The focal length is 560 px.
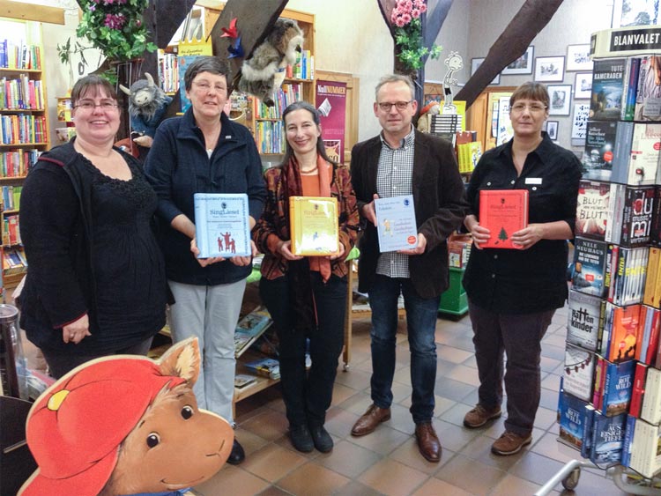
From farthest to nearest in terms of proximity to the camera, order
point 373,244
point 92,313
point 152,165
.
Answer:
point 373,244
point 152,165
point 92,313

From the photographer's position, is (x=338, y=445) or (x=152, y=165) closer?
(x=152, y=165)

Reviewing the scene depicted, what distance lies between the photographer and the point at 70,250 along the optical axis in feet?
5.46

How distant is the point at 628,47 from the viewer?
1729 mm

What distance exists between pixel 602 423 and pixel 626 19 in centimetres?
137

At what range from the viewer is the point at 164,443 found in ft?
3.98

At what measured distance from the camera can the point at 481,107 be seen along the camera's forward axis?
920 centimetres

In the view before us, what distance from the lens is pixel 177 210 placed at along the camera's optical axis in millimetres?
2078

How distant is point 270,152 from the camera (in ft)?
20.1

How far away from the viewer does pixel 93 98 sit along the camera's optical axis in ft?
5.51

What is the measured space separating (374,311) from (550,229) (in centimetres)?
86

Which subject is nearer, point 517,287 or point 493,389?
point 517,287

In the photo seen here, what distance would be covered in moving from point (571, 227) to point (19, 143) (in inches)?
217

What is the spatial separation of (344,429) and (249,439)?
47 cm

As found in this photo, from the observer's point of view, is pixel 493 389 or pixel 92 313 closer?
pixel 92 313

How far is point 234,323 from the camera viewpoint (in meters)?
2.35

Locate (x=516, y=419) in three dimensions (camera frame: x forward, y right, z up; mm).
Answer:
(2596, 853, -790)

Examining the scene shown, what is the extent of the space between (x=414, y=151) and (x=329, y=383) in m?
1.11

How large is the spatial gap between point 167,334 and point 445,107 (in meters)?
2.94

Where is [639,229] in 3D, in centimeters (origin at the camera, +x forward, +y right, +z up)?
(176, 96, 6)

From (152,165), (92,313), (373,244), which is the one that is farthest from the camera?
(373,244)

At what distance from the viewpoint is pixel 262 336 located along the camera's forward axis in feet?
10.8

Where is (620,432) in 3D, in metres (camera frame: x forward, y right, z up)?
(1.93, 0.99, -0.63)
